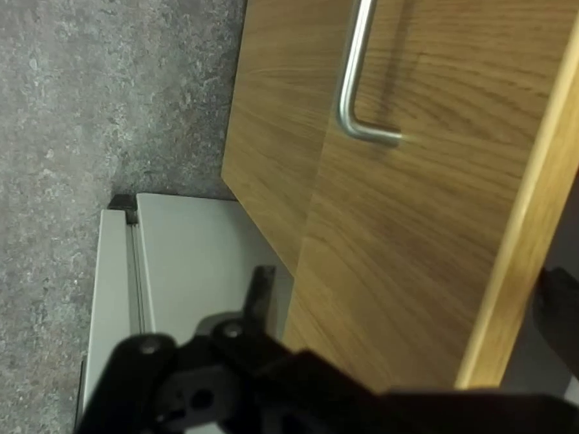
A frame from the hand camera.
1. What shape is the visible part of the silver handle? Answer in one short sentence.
It is a slim rounded bar that bends into an L shape at its lower end.
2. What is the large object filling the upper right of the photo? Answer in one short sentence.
It is a piece of wooden furniture, like a cabinet.
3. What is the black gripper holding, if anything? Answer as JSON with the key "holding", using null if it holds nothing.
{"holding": null}
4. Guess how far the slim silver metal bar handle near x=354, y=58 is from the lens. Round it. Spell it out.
Twenty-one centimetres.
